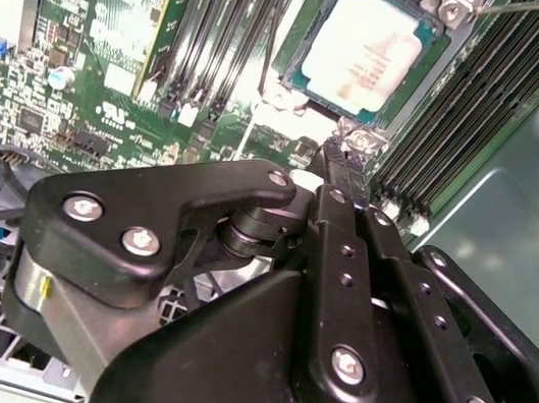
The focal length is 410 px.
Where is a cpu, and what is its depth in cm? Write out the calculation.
Position in the image: (370, 49)
Edge pixels: (332, 101), (392, 4)
Span in pixels = sqrt((392 - 332)^2 + (101 - 4)^2) = 114 px
Actual span: about 4.8 cm
Depth = focal length * actual span / span in pixels = 410 * 4.8 / 114 = 17.3 cm
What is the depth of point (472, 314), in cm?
10.3
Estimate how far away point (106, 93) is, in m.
0.201
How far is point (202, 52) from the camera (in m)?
0.185
